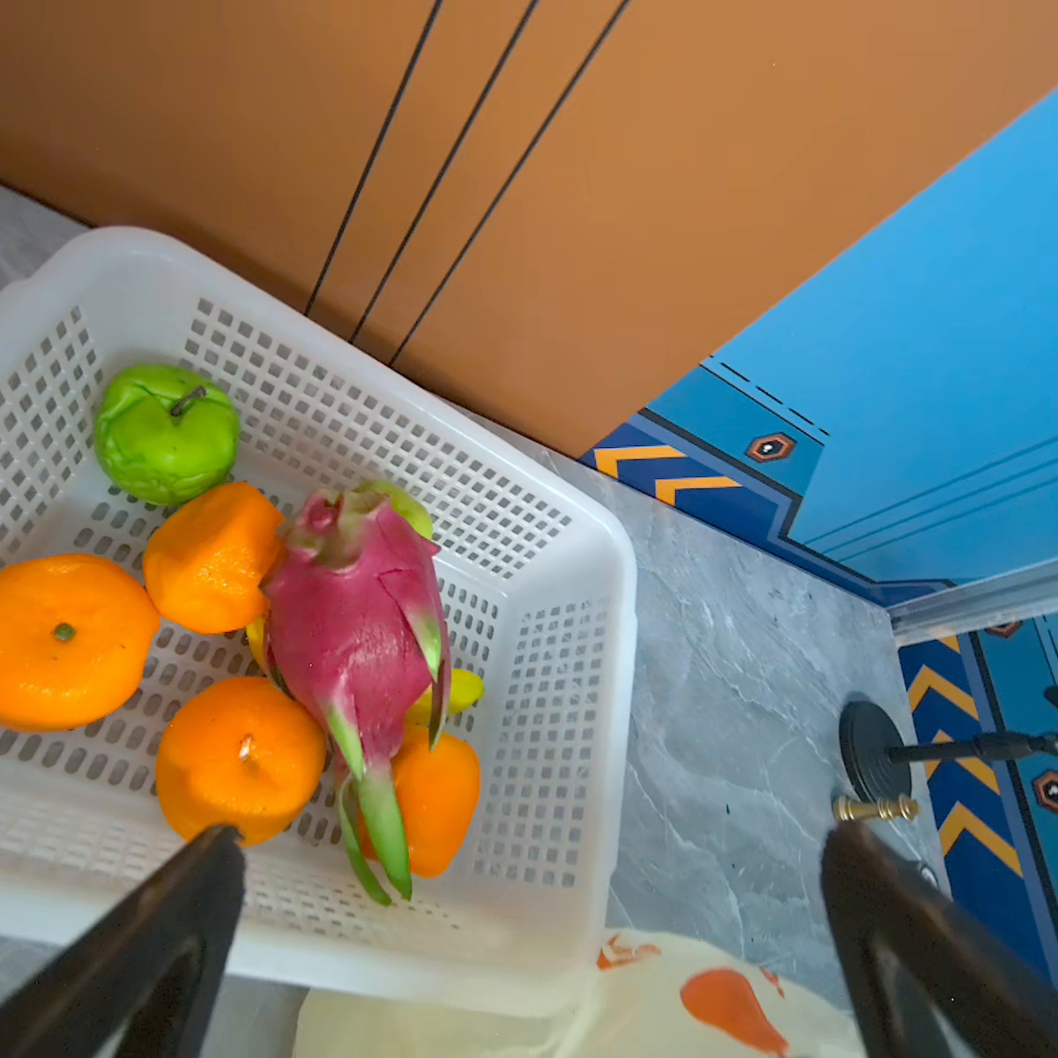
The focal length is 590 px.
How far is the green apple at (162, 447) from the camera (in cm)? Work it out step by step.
Actual span ≈ 6.9 cm
Edges: (144, 501), (188, 370)
Span in pixels = sqrt((188 - 144)^2 + (501 - 370)^2) = 138 px
Distance = focal length * actual span / span in pixels = 590 * 6.9 / 138 = 29.5 cm
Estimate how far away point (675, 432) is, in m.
0.558
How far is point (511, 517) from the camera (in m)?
0.407
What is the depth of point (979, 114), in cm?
31.4
